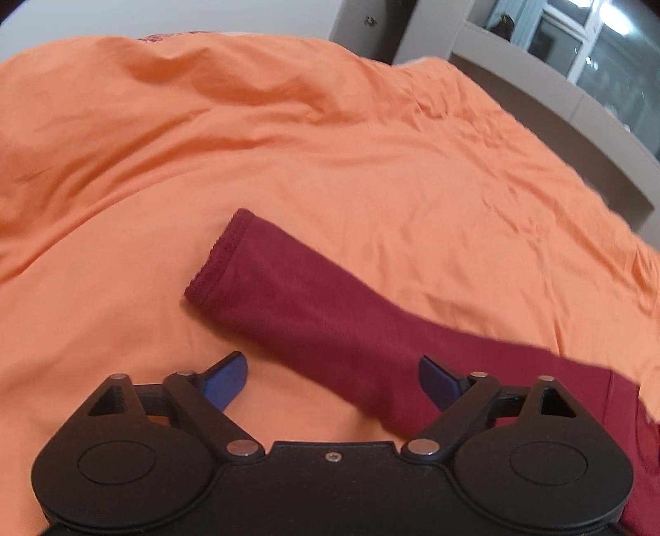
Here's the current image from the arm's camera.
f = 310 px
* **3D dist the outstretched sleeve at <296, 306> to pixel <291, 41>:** 429 millimetres
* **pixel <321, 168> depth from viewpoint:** 335 millimetres
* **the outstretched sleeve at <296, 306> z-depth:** 173 millimetres
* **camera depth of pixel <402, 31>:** 1562 millimetres
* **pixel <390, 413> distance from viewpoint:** 168 millimetres
